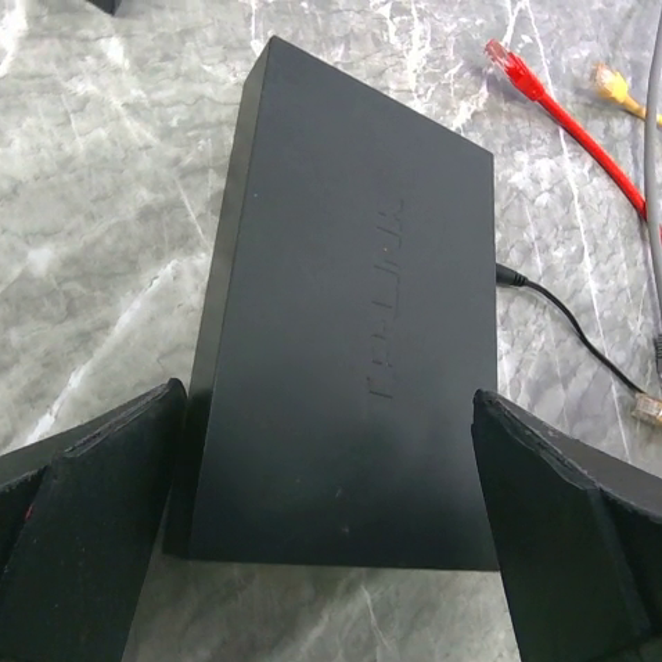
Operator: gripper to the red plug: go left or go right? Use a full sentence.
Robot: To bring the tool in line with the red plug, nudge it right.
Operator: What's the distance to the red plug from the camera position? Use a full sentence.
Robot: The distance from the camera to the red plug is 27.4 cm.
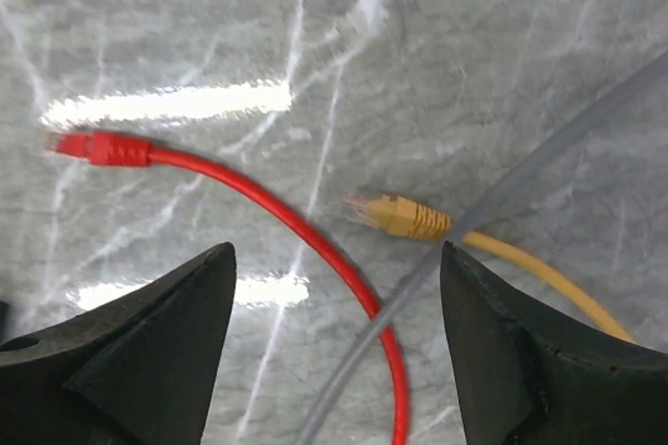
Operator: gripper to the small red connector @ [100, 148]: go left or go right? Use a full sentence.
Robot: To bring the tool in line with the small red connector @ [100, 148], nudge it left.
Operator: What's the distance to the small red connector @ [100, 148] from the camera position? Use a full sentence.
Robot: The distance from the camera to the small red connector @ [100, 148] is 19.4 cm.
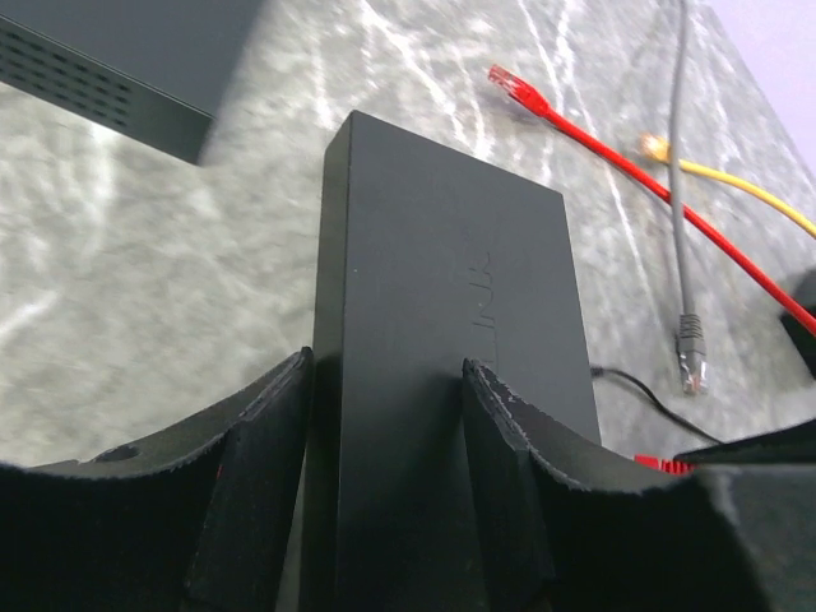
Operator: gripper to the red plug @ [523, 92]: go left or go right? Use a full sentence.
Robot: To bring the tool in line with the red plug @ [523, 92], nudge it right.
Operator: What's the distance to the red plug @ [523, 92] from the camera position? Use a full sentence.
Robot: The distance from the camera to the red plug @ [523, 92] is 26.4 cm.
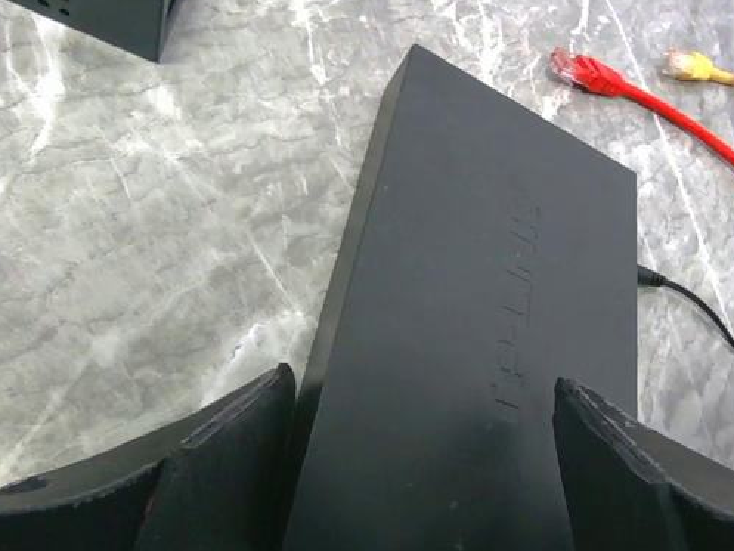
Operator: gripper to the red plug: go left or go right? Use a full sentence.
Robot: To bring the tool in line with the red plug, nudge it right.
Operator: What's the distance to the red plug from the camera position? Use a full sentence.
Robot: The distance from the camera to the red plug is 26.1 cm.
